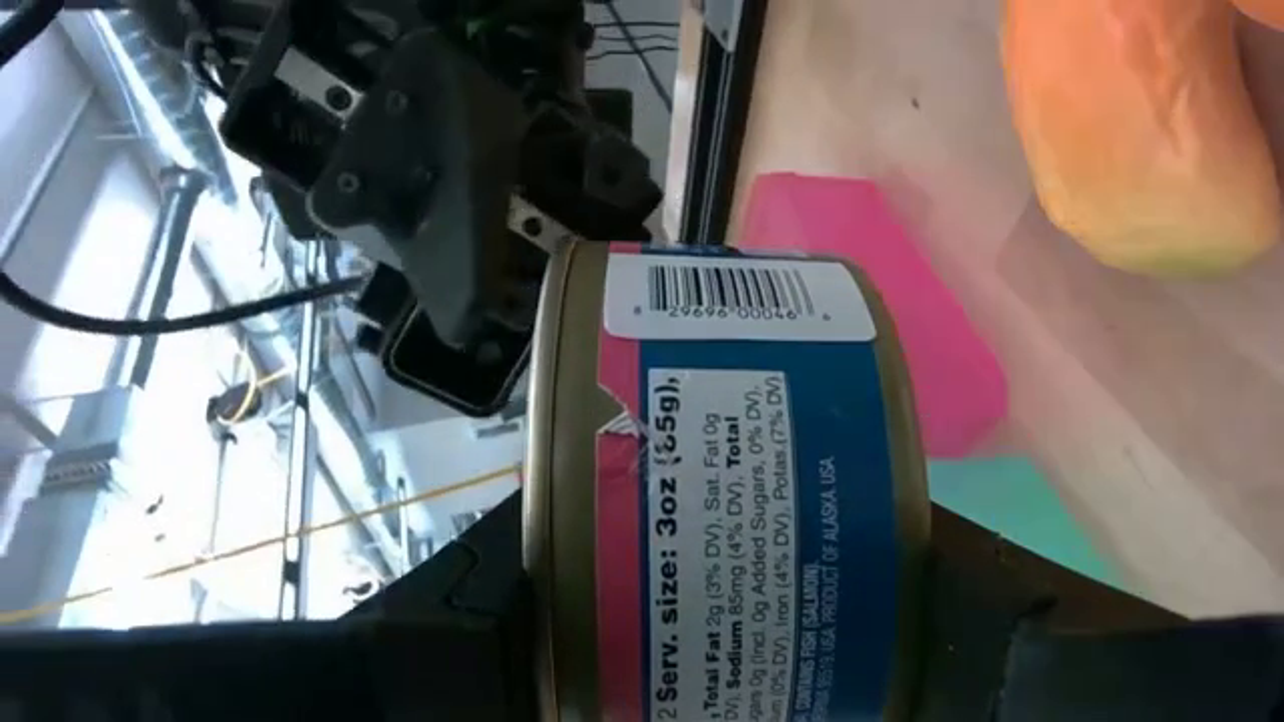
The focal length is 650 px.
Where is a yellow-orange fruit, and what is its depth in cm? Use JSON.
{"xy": [1144, 139], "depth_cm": 18.0}
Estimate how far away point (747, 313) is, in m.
0.08
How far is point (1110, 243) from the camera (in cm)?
20.2
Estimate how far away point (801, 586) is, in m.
0.07
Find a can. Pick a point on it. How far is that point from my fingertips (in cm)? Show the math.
Where the fingertips would meet: at (707, 482), depth ≈ 11.0 cm
Can: at (729, 508), depth ≈ 6.7 cm
Ahead = object depth − fingertip depth = 6.7 − 11.0 = -4.3 cm
Right of the fingertips ≈ -0.2 cm
Down from the fingertips ≈ -0.5 cm
Straight-line distance = √(ahead² + right² + down²) = √((-4.3)² + (-0.2)² + (-0.5)²) = 4.3 cm
